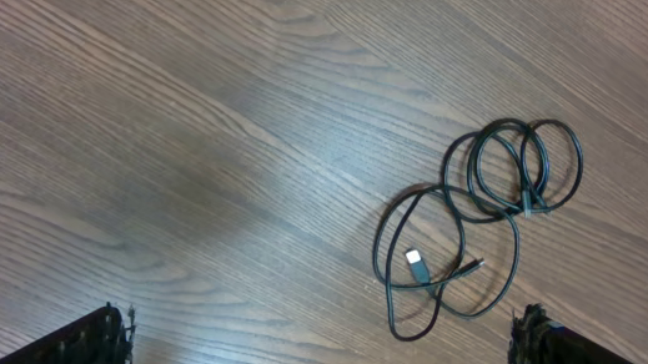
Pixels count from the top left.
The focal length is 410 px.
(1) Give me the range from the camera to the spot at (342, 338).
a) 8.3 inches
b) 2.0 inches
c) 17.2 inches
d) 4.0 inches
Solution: c
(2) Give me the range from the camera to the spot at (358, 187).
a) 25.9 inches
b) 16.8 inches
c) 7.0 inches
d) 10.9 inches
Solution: b
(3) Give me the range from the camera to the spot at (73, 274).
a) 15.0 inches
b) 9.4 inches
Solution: a
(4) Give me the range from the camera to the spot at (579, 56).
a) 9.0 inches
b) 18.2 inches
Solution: b
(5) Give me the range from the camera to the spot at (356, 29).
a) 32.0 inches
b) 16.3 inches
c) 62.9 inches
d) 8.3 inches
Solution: b
